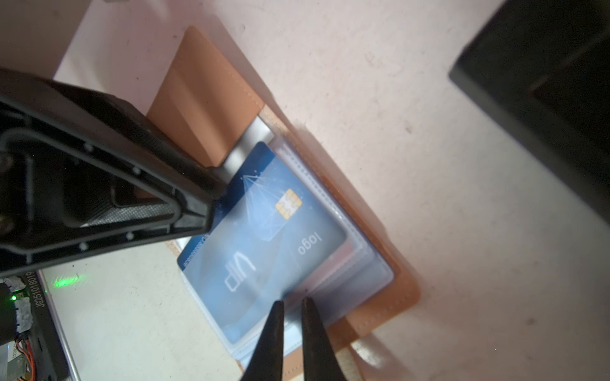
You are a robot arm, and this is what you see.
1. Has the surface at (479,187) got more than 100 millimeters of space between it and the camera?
Nope
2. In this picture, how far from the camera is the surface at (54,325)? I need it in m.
That's 0.234 meters.
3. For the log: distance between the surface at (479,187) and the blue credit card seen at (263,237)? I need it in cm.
I'd say 8.4 centimeters.
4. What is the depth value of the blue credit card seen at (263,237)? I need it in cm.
I'd estimate 9.8 centimeters.
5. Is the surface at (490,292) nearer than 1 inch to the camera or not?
Nope
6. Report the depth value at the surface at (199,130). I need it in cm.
Close to 11.5 centimeters.
